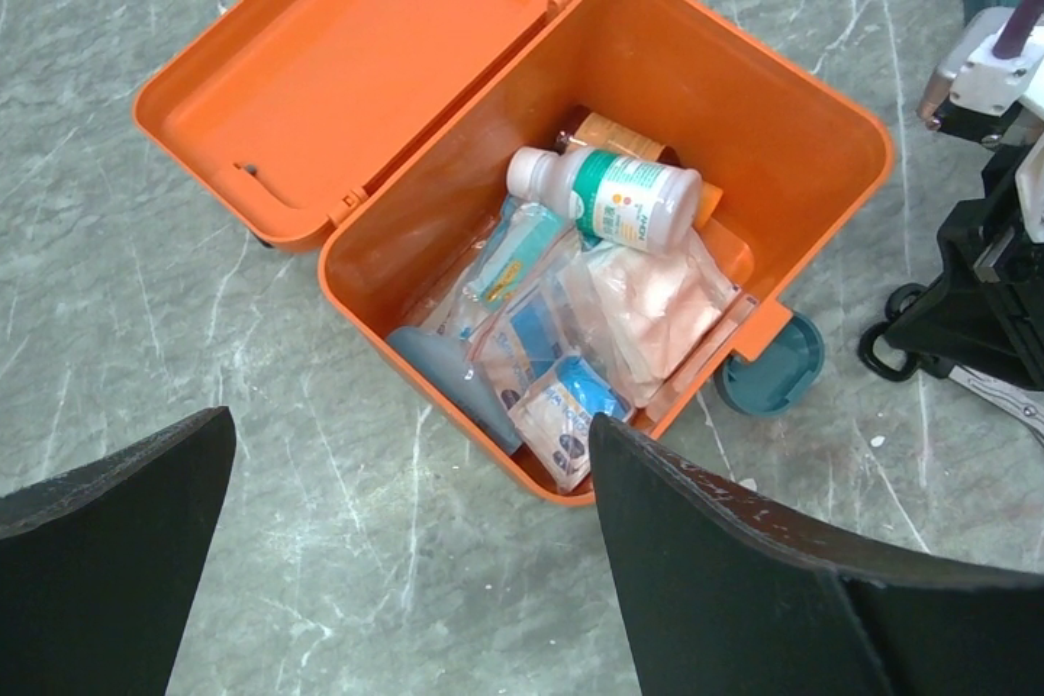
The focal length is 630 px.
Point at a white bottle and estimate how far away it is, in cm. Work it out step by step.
Position in the image: (627, 196)
Opposite edges: (508, 176), (694, 215)
Size in the image = √((694 - 508)² + (215 - 176)²) = 190 px
Physical size ≈ 10.2 cm
Depth = focal length · physical size / size in the image = 630 · 10.2 / 190 = 33.8 cm
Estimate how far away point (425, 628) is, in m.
0.347
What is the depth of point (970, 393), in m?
0.352
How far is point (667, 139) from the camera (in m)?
0.366
